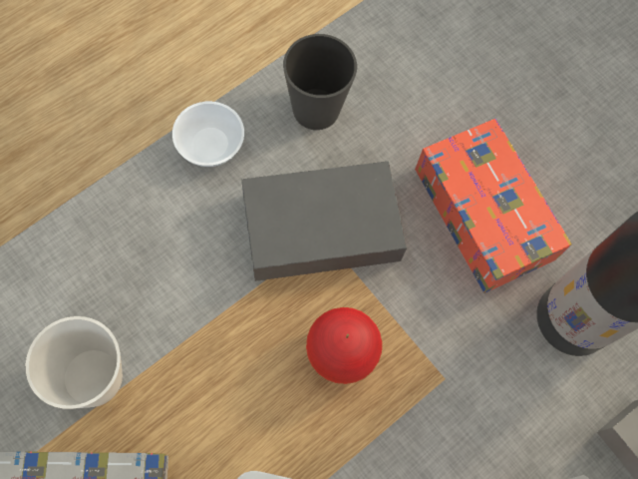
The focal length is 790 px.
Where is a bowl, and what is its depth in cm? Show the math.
Location: (208, 134)
Edges: (172, 134), (243, 134)
Size in the image = 243 - 172 = 71 px
Physical size ~ 8.3 cm
Depth = focal length * physical size / size in the image = 790 * 8.3 / 71 = 92.4 cm
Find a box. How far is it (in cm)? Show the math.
Location: (323, 221)
Edges: (248, 230), (398, 209)
Size in the image = sqrt((398 - 248)**2 + (230 - 209)**2) = 151 px
Physical size ~ 16.9 cm
Depth = focal length * physical size / size in the image = 790 * 16.9 / 151 = 88.4 cm
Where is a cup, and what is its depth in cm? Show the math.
Location: (75, 363)
Edges: (26, 365), (120, 359)
Size in the image = sqrt((120 - 26)**2 + (365 - 359)**2) = 94 px
Physical size ~ 10.0 cm
Depth = focal length * physical size / size in the image = 790 * 10.0 / 94 = 84.0 cm
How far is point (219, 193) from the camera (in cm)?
93.9
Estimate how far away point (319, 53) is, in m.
0.931
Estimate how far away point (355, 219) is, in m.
0.886
